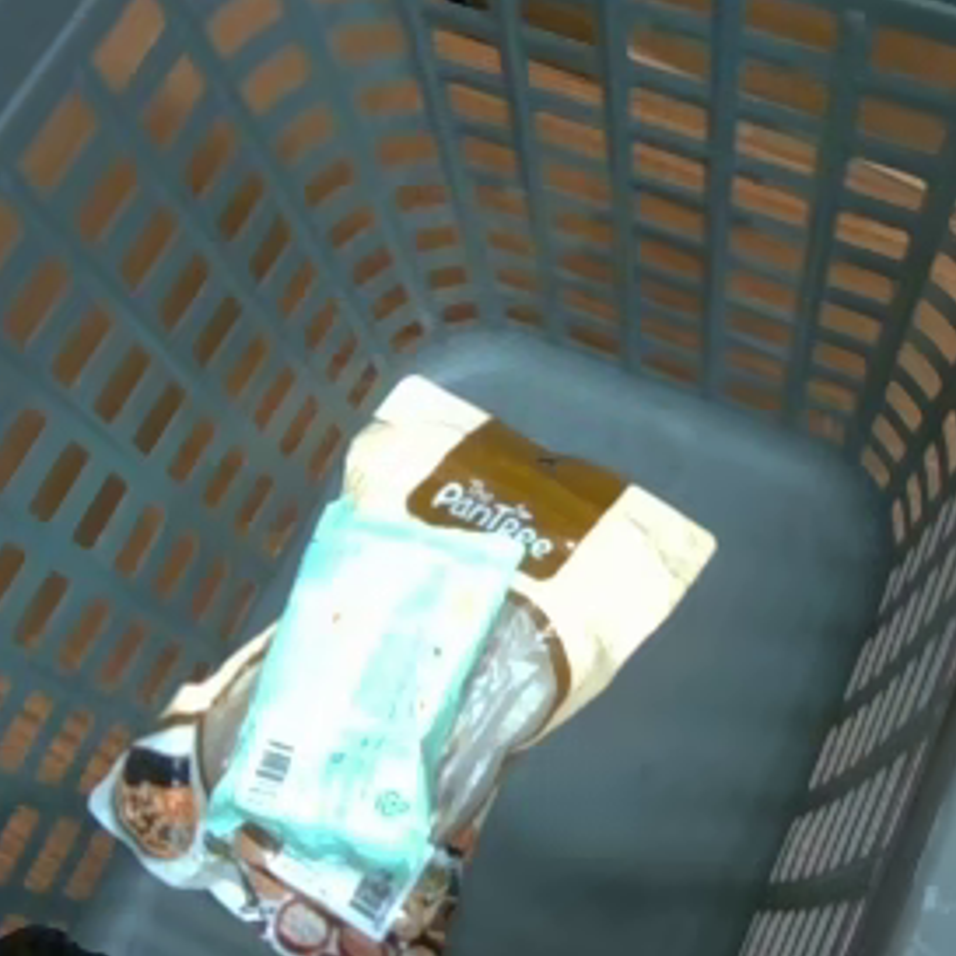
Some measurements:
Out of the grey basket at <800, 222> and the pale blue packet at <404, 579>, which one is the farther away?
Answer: pale blue packet
